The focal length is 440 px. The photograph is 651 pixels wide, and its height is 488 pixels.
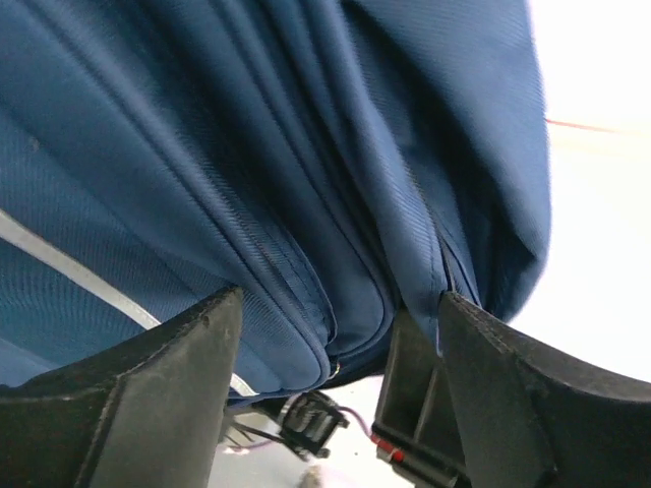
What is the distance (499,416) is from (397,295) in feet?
0.34

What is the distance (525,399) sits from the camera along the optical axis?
75mm

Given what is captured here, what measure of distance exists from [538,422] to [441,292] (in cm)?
7.2

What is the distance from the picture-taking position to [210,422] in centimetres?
11.6

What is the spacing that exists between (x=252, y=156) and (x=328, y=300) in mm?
69

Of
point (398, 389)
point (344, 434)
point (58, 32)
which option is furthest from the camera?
point (344, 434)

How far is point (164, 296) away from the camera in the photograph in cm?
15.8

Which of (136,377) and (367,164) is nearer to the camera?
(136,377)

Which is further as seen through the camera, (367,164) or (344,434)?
(344,434)

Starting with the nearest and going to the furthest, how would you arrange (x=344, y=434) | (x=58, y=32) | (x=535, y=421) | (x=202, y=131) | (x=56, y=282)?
(x=535, y=421), (x=58, y=32), (x=202, y=131), (x=56, y=282), (x=344, y=434)

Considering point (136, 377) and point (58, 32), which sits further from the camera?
point (58, 32)

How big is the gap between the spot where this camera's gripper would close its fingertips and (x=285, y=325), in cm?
2.9

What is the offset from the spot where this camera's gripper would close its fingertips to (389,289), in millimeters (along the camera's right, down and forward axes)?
(22, 0, 31)

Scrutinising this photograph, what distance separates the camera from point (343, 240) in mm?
159

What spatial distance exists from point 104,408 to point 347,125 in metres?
0.09

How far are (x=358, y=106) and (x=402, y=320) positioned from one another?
0.379 feet

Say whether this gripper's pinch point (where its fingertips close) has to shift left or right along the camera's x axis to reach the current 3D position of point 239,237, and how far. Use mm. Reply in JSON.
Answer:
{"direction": "left", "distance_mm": 31}

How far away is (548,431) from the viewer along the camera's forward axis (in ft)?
0.22

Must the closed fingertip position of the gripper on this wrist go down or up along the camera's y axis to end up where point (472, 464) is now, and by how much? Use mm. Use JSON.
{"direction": "down", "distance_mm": 35}

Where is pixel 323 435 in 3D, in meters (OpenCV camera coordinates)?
(-0.002, 0.257, 0.586)

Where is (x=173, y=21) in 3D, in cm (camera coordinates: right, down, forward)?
(-3.7, -5.5, 11.0)

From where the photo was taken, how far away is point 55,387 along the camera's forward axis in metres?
0.07

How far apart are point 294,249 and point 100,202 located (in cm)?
6.3

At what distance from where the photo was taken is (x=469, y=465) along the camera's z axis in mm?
109

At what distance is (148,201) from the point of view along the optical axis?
0.430 ft

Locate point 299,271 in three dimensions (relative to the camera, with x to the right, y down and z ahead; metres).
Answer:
(-0.009, 0.010, 0.163)

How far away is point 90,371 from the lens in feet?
0.26
